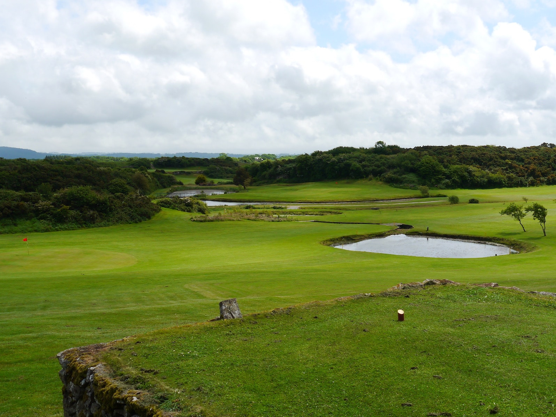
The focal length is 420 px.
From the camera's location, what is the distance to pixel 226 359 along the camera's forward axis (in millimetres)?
9330

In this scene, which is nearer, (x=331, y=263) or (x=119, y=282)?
(x=119, y=282)

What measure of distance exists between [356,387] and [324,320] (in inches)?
167

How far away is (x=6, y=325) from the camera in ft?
53.3

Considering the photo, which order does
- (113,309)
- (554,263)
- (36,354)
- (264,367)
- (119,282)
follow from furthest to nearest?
(554,263) → (119,282) → (113,309) → (36,354) → (264,367)

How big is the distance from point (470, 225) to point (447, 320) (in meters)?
49.5

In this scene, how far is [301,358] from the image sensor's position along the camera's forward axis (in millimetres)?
9299

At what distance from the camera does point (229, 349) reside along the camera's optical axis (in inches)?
393

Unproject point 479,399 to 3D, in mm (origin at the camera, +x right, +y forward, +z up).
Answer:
(3609, 7368, -3423)

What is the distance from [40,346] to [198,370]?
844 cm

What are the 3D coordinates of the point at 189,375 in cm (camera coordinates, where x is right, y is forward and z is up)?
(-179, 852, -339)

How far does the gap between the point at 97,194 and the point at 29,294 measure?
44513 millimetres

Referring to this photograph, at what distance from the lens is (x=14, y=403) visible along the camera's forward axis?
10810 mm

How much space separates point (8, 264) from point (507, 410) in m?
34.3

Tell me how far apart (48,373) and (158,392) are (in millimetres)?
6603

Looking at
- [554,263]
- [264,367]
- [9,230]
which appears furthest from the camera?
[9,230]

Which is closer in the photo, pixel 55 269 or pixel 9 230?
pixel 55 269

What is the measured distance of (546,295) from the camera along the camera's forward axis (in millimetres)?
15064

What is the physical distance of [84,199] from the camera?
200ft

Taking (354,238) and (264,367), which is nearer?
(264,367)

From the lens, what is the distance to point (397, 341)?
10.2m

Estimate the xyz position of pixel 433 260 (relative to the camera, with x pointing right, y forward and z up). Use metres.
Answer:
(12.89, 34.06, -4.33)

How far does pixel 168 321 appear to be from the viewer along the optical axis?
55.1 feet
